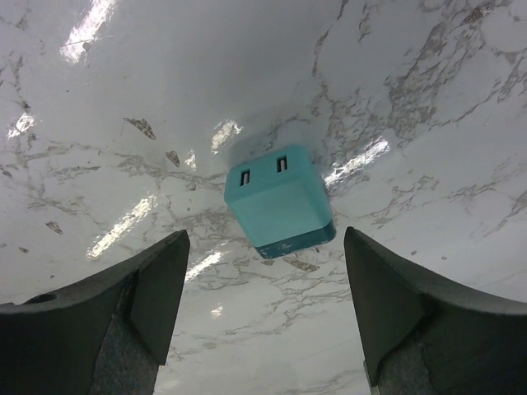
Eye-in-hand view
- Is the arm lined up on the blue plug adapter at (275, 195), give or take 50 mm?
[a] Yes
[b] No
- a
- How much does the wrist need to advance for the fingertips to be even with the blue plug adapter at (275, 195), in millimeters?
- 7 mm
